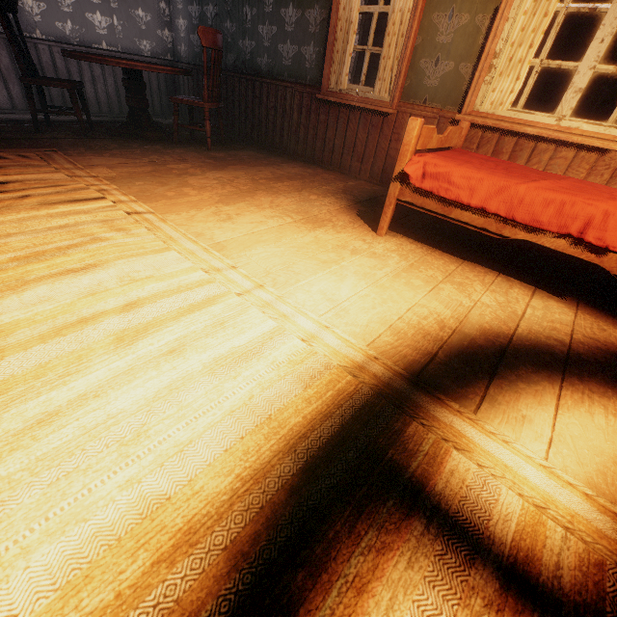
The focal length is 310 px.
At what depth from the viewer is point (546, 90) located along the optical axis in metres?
4.59

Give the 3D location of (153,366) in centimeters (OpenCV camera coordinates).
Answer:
(-54, 20, 107)

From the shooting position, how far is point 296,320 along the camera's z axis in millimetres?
1411

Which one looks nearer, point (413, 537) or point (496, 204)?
point (413, 537)

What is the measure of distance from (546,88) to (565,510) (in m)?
6.03

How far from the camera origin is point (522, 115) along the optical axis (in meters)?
2.69

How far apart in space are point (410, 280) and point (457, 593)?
153cm

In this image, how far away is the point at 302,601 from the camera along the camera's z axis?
65 cm

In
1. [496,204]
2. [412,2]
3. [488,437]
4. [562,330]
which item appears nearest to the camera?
[488,437]

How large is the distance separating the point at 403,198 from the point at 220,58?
3157 mm

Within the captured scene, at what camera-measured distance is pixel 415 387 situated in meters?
1.19

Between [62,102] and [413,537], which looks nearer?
[413,537]

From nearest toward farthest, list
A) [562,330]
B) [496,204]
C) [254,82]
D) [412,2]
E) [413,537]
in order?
[413,537] < [562,330] < [496,204] < [412,2] < [254,82]

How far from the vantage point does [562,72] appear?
439cm

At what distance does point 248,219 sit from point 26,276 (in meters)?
1.39

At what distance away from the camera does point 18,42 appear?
330cm

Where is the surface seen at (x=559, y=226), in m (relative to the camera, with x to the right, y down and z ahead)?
(1.40, -0.46, 1.72)

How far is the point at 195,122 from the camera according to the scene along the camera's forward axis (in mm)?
4246

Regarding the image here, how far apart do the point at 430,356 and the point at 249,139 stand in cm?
477

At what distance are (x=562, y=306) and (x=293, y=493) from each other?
2.06 m

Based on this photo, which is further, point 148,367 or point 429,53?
point 429,53

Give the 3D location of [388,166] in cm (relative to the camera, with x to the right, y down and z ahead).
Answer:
(94, -167, 362)

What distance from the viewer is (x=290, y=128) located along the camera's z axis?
4.30 m
